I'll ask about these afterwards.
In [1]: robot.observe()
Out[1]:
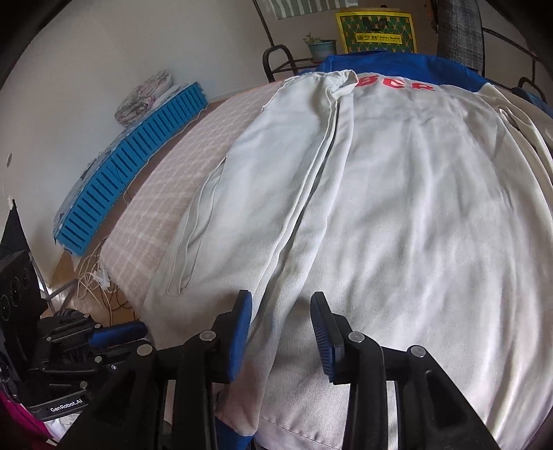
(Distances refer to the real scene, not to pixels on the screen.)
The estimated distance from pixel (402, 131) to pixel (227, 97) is 192.4 cm.
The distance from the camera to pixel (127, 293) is 21.9 cm.
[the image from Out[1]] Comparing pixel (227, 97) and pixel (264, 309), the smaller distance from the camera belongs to pixel (264, 309).
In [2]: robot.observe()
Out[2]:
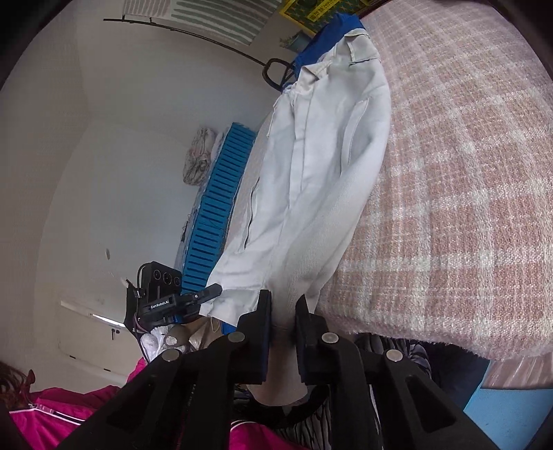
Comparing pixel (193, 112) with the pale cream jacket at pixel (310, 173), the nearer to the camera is the pale cream jacket at pixel (310, 173).
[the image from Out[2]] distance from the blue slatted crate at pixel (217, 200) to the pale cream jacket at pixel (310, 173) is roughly 174.0 cm
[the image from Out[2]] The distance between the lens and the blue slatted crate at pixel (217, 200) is 184.6 cm.
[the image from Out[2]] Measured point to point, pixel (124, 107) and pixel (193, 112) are 98.8 cm apart.
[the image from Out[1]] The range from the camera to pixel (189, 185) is 29.1 cm.
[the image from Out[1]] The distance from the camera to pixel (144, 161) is 135.4 cm.
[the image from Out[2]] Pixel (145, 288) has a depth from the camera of 30.1 cm.
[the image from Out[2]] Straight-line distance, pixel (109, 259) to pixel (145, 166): 123.6 cm.
